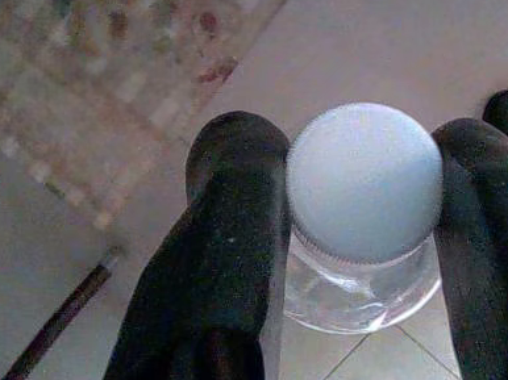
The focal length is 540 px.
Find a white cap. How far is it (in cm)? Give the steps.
Pixel: (365, 166)
Opposite edges: (364, 103), (364, 262)
Span in the image = 262 - 103 = 159 px
Real span ≈ 2.5 cm
Depth = focal length × real span / span in the image = 540 × 2.5 / 159 = 8.5 cm
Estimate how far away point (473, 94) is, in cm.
62.4
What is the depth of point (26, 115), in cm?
70.7
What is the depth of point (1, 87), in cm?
70.7
